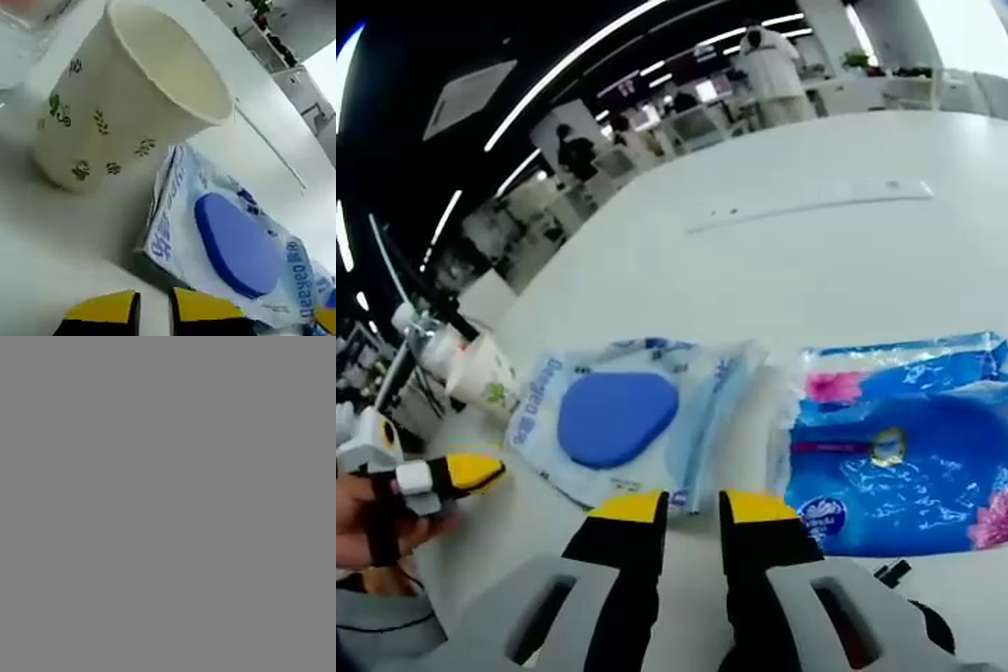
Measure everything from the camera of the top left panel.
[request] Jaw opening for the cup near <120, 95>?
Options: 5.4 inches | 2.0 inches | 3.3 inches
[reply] 2.0 inches
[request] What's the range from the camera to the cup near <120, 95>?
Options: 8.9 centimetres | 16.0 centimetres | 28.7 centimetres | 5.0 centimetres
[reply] 8.9 centimetres
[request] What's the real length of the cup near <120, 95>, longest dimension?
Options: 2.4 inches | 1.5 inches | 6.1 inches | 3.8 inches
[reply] 3.8 inches
